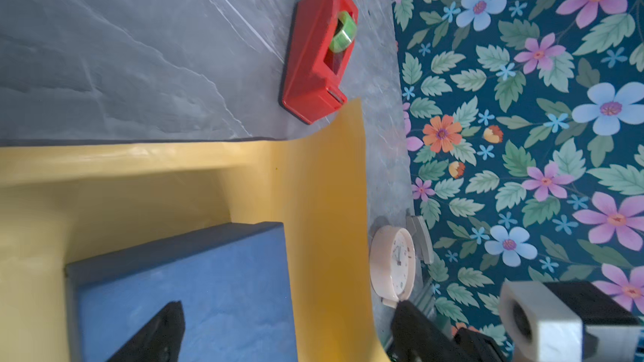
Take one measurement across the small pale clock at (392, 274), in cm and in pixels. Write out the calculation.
Real size ≈ 14.0 cm
Edges: (392, 226), (392, 307)
Apparent size = 307 − 226 = 81 px
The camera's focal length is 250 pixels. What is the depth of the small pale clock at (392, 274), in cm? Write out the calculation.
Distance from the camera = focal length × real size / apparent size = 250 × 14.0 / 81 = 43.2 cm
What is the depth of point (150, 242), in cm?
19.8
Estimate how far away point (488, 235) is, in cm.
59.3
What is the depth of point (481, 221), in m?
0.599
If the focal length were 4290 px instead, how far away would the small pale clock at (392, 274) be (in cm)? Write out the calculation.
Distance from the camera = focal length × real size / apparent size = 4290 × 14.0 / 81 = 741.5 cm
